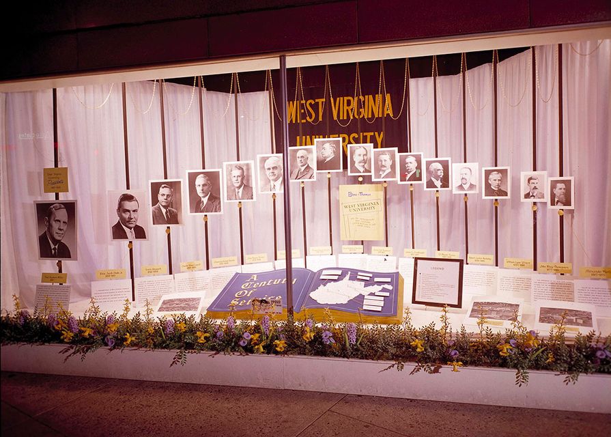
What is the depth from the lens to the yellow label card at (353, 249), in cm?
381.8
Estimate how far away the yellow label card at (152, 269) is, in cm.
334.2
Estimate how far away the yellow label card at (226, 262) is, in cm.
352.5
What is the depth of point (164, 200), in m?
3.31
